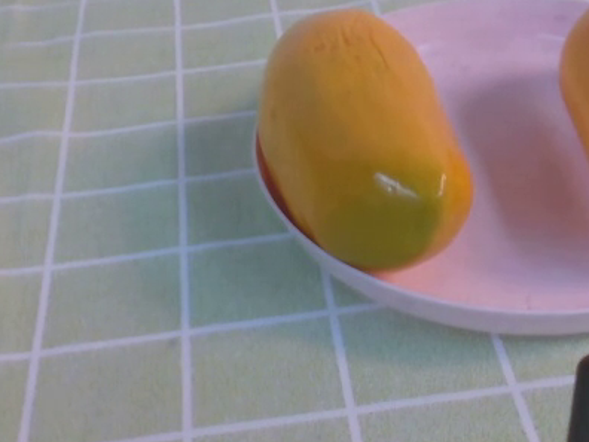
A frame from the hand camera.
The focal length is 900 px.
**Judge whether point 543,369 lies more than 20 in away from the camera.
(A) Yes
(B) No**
(B) No

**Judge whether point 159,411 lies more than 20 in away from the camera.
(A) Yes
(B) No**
(B) No

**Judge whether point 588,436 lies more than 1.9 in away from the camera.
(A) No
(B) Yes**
(B) Yes

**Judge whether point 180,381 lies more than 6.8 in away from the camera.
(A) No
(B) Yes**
(B) Yes

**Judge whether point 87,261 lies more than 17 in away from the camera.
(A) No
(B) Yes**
(A) No

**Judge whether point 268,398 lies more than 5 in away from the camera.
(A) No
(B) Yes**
(B) Yes

